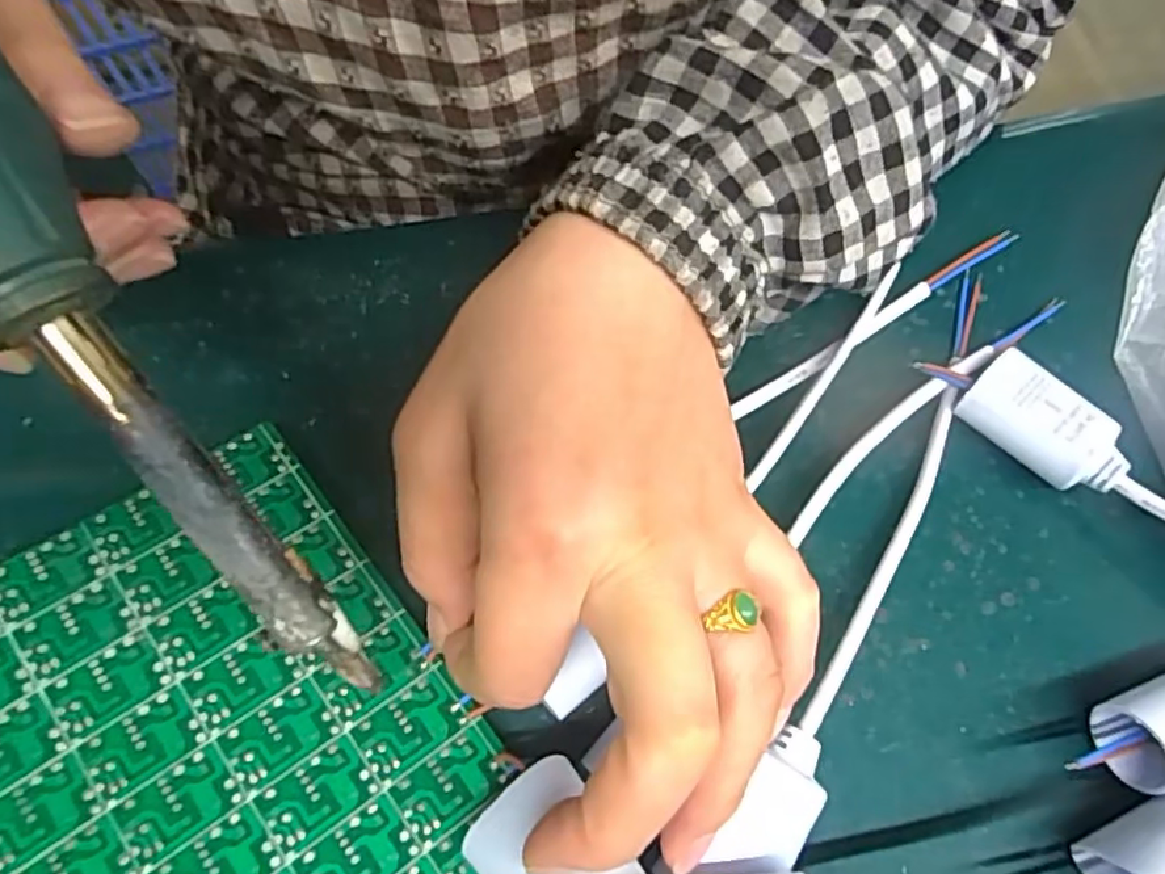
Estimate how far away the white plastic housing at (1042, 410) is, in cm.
25.1
